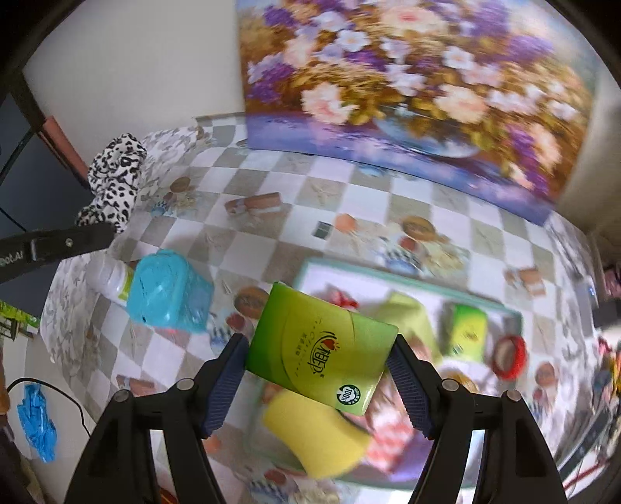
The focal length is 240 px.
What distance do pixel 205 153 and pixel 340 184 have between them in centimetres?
30.8

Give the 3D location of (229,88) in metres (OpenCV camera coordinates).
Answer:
(-0.193, -0.421, 0.397)

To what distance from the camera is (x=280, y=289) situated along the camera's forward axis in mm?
114

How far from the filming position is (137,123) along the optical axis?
1.686 ft

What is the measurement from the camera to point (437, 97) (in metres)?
0.234

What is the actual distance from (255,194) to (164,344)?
26.7cm

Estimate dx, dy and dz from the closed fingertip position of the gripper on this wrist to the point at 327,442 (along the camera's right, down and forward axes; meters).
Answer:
(0.010, 0.115, 0.045)

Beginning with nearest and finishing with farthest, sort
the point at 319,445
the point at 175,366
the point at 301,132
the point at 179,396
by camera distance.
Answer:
1. the point at 179,396
2. the point at 319,445
3. the point at 175,366
4. the point at 301,132

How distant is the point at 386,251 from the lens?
301mm

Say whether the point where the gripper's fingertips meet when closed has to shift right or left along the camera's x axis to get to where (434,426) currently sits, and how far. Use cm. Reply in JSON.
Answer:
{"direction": "right", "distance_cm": 3.7}

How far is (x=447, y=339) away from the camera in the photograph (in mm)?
239

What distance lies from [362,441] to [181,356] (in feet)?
0.803

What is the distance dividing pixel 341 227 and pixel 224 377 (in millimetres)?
270

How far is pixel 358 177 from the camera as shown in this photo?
1.162ft

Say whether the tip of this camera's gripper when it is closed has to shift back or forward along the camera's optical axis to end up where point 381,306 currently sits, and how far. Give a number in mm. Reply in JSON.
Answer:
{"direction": "forward", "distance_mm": 141}

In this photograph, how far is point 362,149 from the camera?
13.61 inches

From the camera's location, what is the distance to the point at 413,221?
0.315 meters

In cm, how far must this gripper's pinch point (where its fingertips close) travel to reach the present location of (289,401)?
11.0

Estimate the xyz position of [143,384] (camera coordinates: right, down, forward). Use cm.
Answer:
(-25.1, 16.2, 25.4)

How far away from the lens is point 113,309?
304mm

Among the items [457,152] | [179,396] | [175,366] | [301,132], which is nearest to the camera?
[179,396]

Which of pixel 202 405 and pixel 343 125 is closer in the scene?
pixel 202 405

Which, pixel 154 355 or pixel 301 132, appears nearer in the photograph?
pixel 154 355

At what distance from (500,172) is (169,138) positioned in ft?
2.492

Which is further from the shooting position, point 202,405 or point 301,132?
point 301,132

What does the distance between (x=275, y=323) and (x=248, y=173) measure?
0.351m

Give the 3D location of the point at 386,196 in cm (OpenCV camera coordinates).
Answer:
(10.9, -11.5, 33.5)
